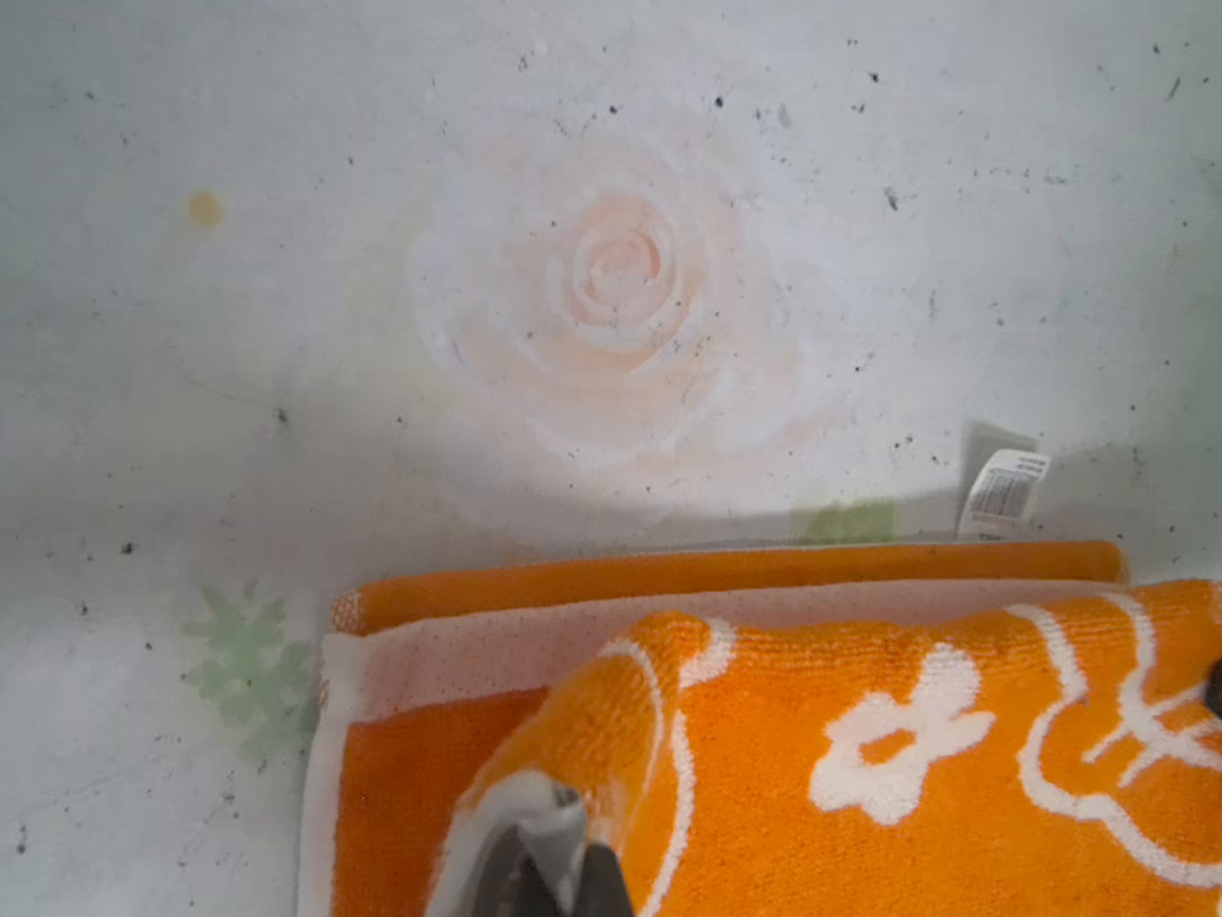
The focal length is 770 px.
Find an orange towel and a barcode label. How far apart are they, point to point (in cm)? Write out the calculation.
Orange towel: pixel (930, 826), depth ≈ 19.1 cm
Barcode label: pixel (999, 503), depth ≈ 22.8 cm
Difference in the image plane ≈ 8.2 cm
Depth difference = 22.8 - 19.1 = 3.7 cm
Straight-line distance = √(difference in the image plane² + depth difference²) = √(8.2² + 3.7²) = 9.0 cm
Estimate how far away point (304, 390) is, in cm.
15.3
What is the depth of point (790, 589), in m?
0.186
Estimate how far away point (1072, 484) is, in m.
0.241
